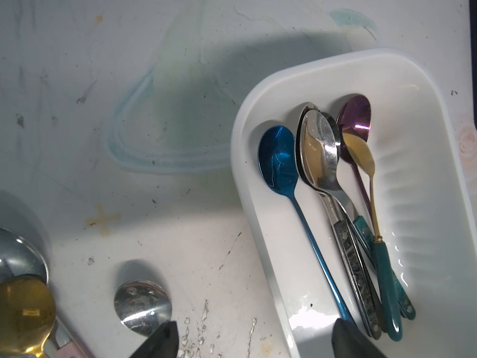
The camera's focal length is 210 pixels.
If the blue spoon at (275, 151) and the silver spoon at (142, 303) traded places, would the silver spoon at (142, 303) end up to the right or left of the blue spoon at (275, 151)?
=> right
Turn this photo 90° to the right: does the silver spoon at (142, 303) end up below or above the blue spoon at (275, 151)?
=> above
